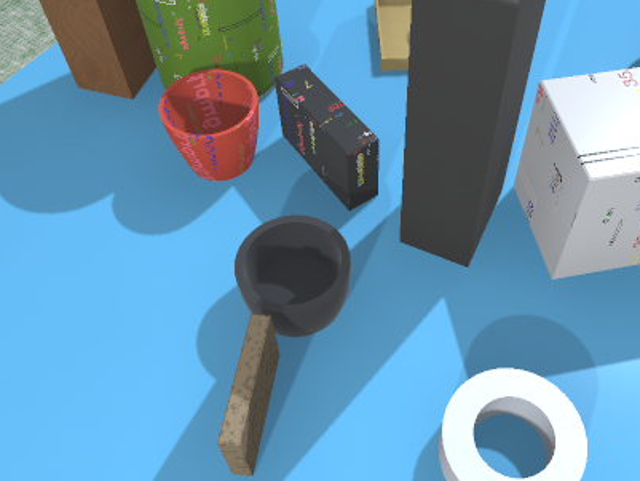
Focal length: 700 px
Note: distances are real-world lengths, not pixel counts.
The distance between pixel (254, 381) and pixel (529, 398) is 11.0 centimetres.
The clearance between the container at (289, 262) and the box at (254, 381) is 0.6 centimetres.
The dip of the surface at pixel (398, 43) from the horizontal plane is 0 deg.
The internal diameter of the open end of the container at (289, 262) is 4.3 centimetres.
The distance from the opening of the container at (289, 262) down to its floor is 2.5 centimetres.
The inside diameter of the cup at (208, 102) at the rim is 4.5 centimetres.
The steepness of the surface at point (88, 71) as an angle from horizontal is 90 deg.
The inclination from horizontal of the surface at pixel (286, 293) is 0 deg.
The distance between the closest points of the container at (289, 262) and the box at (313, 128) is 2.9 centimetres.
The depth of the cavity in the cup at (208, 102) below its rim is 3.6 centimetres.
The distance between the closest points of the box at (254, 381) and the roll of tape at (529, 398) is 7.3 centimetres.
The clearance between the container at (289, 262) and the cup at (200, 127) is 5.0 centimetres.
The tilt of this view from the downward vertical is 35 deg.
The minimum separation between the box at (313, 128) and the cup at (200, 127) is 1.1 centimetres.
